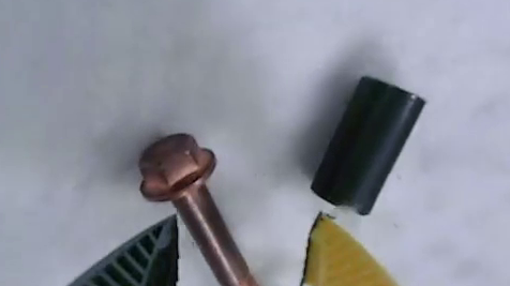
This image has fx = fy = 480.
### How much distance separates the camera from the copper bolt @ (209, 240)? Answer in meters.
0.134 m

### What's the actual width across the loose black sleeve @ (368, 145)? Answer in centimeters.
1.9 cm

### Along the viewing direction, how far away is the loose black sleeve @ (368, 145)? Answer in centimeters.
13.3 cm

